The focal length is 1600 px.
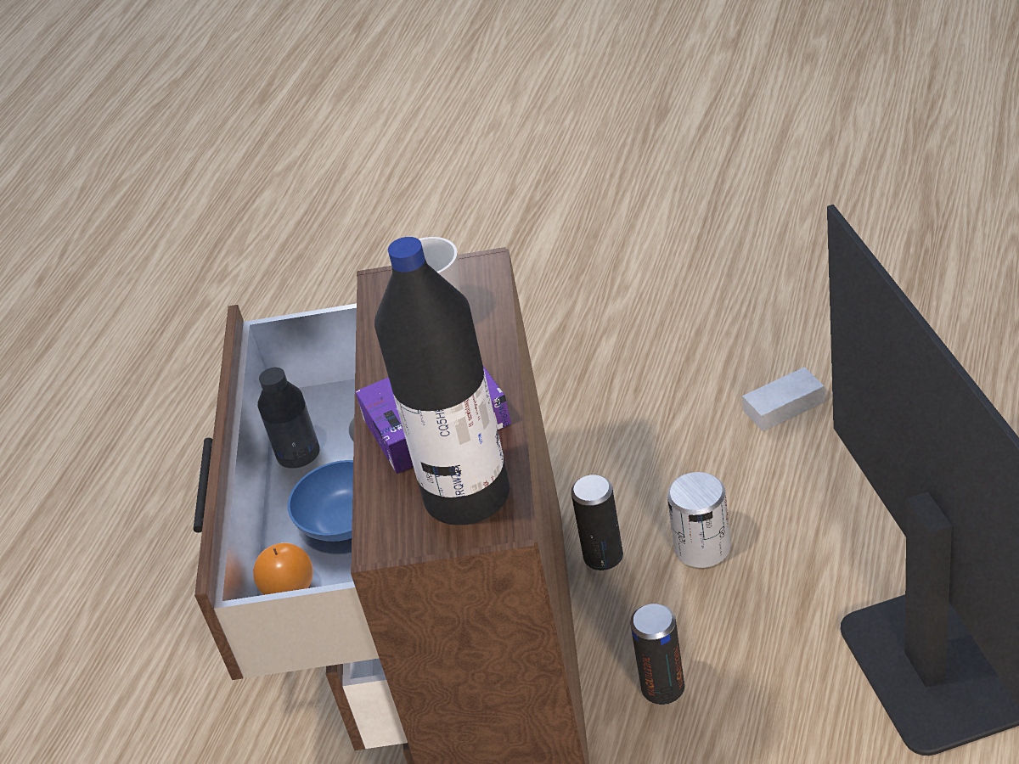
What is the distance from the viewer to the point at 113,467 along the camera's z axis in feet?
7.874

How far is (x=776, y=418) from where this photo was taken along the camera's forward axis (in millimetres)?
2238

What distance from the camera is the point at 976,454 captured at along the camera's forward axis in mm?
1574

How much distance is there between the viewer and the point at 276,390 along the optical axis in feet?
5.952

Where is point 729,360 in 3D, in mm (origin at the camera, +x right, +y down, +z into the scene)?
(324, -32, 2362)

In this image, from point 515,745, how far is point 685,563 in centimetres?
43.2

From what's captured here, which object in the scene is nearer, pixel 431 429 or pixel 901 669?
pixel 431 429

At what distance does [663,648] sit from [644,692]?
9.9cm

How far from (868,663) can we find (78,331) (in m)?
1.435

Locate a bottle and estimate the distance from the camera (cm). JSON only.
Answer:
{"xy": [440, 390], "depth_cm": 144.8}

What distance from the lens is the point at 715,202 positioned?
8.704 ft

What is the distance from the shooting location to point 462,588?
156.7cm

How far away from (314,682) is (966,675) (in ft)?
2.631

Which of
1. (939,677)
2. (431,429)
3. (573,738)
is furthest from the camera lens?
(939,677)

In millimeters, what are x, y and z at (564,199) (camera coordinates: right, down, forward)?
(93, -312, 2727)

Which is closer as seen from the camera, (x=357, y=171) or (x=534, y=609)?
(x=534, y=609)

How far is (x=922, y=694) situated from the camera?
1868mm

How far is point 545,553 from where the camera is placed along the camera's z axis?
64.92 inches

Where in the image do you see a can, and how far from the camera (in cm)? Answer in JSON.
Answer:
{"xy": [699, 519], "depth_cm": 200.9}
